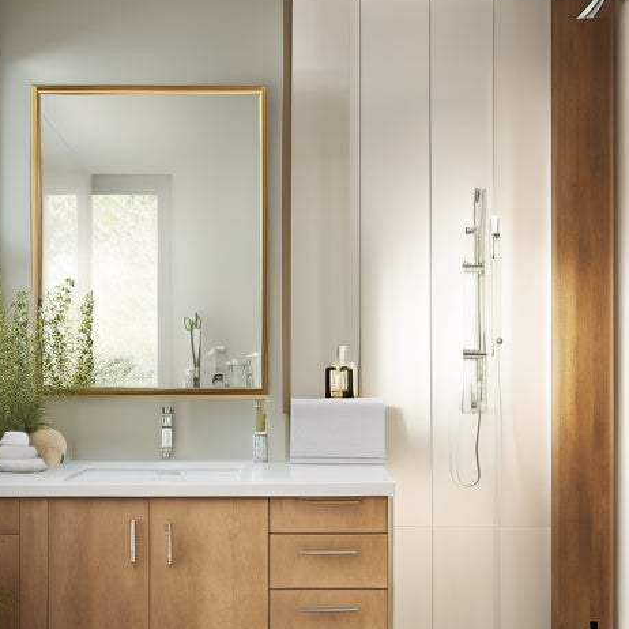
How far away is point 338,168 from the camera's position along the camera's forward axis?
412 centimetres

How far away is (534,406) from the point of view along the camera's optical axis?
4073 mm

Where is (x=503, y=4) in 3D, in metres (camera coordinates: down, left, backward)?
(-1.15, -0.70, -4.11)

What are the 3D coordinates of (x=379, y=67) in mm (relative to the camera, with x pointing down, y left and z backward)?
(-918, -241, -4108)

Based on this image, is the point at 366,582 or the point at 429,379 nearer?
the point at 366,582

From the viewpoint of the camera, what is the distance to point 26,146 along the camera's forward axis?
4.15 metres

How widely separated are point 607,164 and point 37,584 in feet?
7.69

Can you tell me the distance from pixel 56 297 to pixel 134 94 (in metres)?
0.80

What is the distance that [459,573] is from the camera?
160 inches

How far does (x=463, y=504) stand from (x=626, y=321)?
3.24 ft

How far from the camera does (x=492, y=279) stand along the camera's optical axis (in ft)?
13.4

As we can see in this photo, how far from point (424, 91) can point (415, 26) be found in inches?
9.6

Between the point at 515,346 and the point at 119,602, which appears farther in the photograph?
the point at 515,346

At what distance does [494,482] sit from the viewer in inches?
160

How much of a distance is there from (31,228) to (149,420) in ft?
2.75

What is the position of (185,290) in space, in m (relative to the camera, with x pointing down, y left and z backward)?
(-0.09, 0.48, -4.07)

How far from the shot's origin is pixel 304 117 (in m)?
4.10

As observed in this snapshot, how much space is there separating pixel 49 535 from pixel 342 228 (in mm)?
1589

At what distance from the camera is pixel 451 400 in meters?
4.09

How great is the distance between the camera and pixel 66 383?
400cm
